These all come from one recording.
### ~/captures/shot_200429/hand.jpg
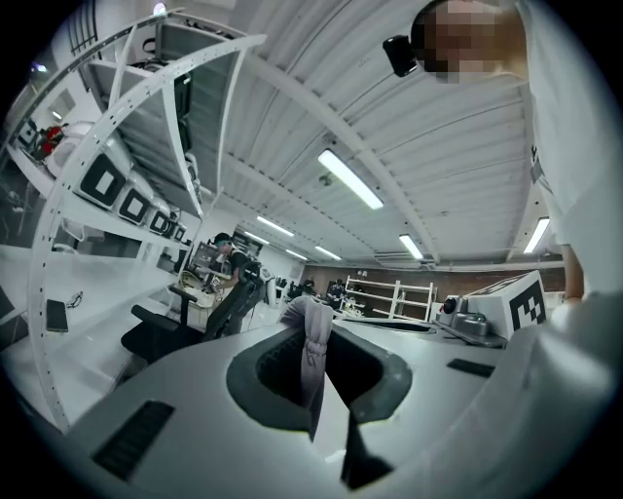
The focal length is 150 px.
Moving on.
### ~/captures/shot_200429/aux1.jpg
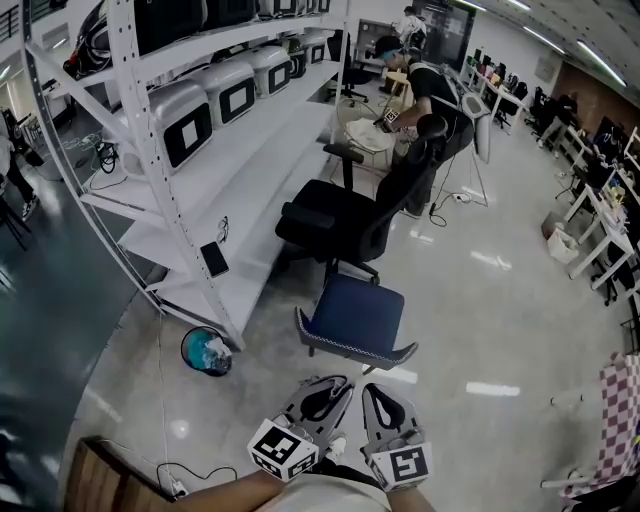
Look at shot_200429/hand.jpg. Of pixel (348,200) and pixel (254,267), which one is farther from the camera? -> pixel (348,200)
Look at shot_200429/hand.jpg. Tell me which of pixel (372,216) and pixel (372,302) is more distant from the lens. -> pixel (372,302)
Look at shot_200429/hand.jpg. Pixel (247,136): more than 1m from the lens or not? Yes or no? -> yes
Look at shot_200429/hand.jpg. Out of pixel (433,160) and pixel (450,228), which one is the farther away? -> pixel (450,228)
